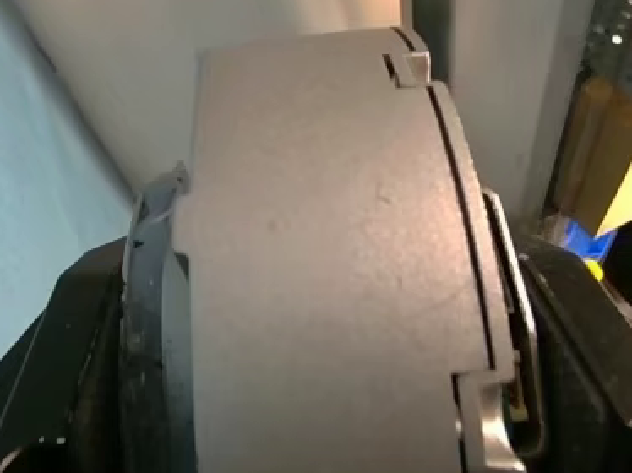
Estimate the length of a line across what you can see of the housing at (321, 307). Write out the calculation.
Real size ≈ 3.1 cm
Edge pixels: (191, 321), (502, 288)
Apparent size = √((502 - 191)² + (321 - 288)²) = 313 px
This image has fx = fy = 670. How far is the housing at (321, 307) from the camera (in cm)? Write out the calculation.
Distance from the camera = focal length · real size / apparent size = 670 · 3.1 / 313 = 6.6 cm
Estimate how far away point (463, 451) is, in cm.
6.1
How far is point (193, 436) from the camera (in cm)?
6.6
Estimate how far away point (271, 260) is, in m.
0.066
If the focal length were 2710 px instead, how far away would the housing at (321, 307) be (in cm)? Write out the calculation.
Distance from the camera = focal length · real size / apparent size = 2710 · 3.1 / 313 = 26.8 cm
